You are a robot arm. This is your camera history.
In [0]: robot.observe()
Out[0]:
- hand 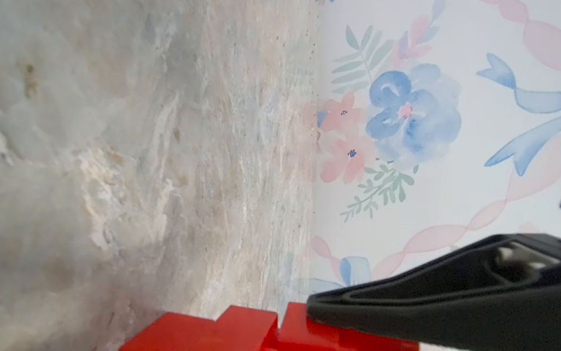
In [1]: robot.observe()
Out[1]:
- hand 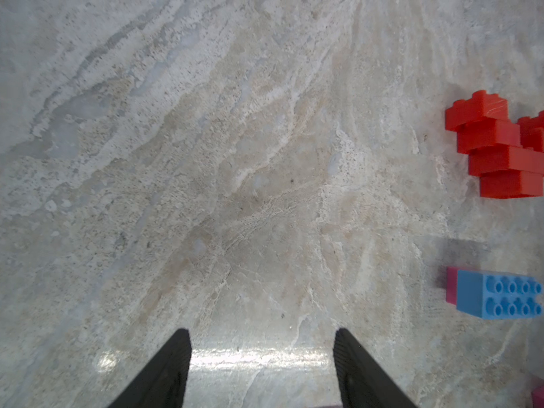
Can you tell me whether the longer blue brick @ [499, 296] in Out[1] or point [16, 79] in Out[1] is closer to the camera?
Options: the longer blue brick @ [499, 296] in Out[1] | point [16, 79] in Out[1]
point [16, 79] in Out[1]
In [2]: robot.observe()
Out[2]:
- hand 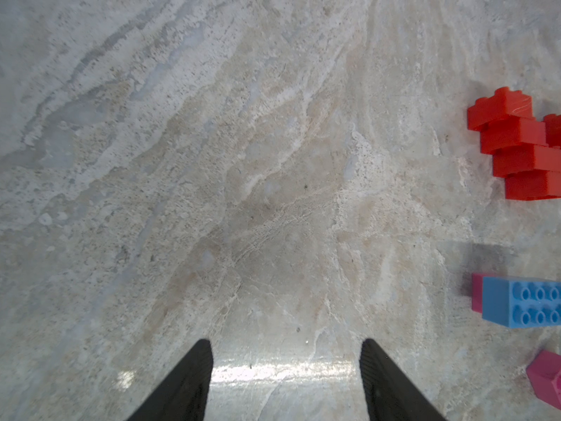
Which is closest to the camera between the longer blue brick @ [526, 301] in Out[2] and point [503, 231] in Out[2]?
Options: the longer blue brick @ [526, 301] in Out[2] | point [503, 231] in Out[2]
the longer blue brick @ [526, 301] in Out[2]
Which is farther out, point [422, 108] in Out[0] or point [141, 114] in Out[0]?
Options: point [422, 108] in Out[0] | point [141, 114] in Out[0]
point [422, 108] in Out[0]
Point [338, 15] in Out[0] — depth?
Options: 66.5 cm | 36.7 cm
66.5 cm
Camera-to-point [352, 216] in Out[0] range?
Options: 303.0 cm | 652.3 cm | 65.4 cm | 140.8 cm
65.4 cm
